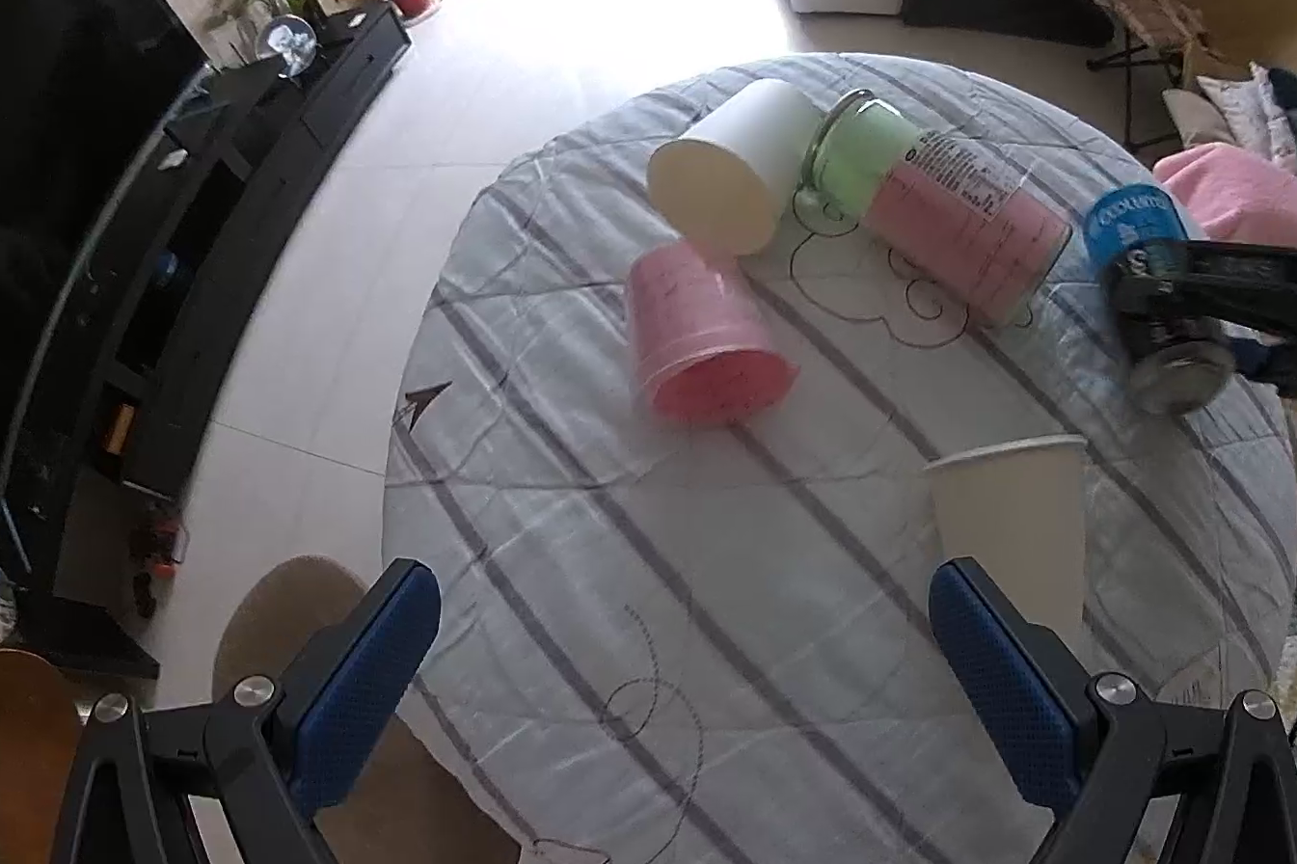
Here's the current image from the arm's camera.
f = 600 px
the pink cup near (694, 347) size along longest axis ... 8.6 cm
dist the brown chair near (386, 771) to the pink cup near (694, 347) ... 54.9 cm
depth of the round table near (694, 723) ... 22.5 cm
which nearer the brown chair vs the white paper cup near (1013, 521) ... The white paper cup
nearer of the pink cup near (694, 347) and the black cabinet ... The pink cup
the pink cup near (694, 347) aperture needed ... 5.5 cm
